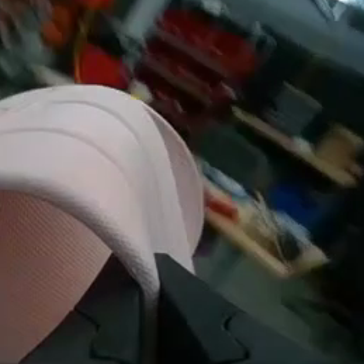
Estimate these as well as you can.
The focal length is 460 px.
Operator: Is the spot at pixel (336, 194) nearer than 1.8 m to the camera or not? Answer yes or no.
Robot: no
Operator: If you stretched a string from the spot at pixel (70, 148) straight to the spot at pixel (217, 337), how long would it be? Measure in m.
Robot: about 0.05 m
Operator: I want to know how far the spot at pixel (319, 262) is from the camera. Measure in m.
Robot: about 2.26 m
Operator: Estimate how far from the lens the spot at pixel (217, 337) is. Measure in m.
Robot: about 0.07 m
